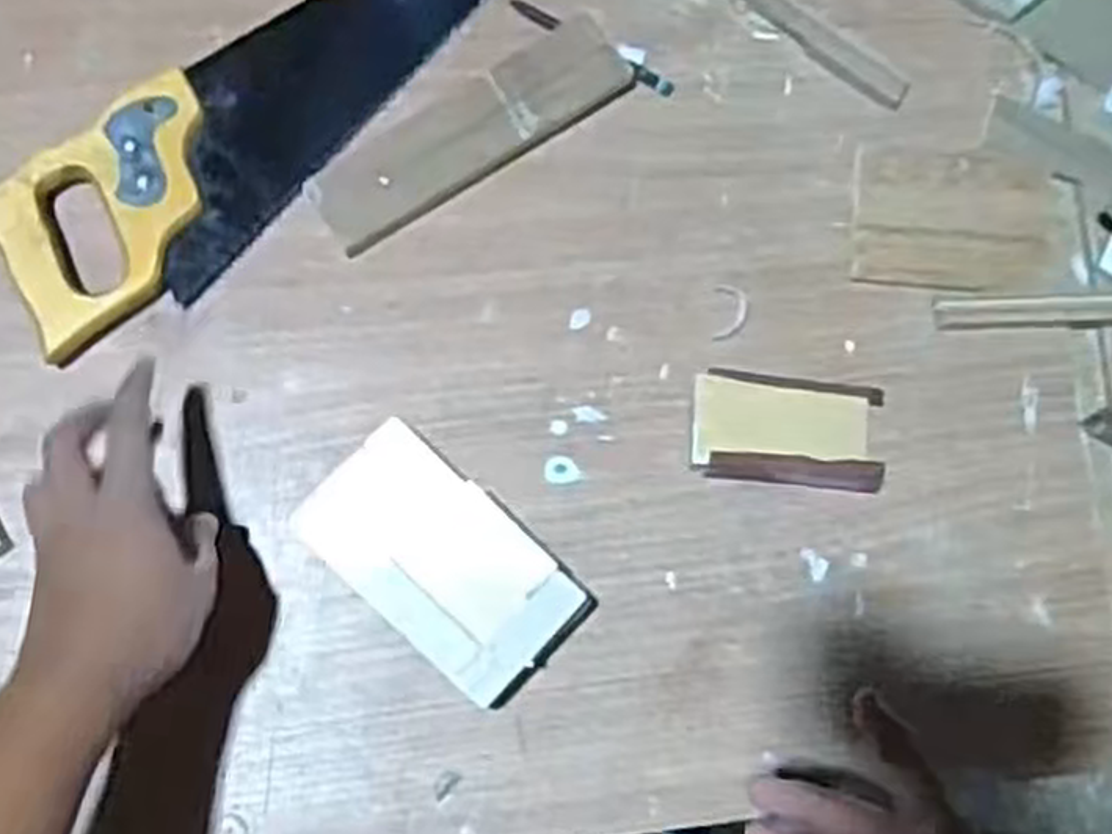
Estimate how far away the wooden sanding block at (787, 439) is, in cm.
67.2
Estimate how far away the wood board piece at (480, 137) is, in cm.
66.9
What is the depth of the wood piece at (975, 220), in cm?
70.4
